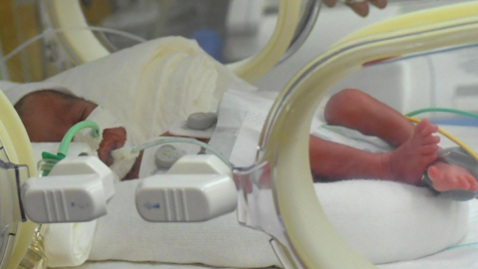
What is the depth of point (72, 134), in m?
0.961
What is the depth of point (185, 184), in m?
0.809
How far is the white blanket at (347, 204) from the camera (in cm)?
92.1
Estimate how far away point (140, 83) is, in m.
1.152
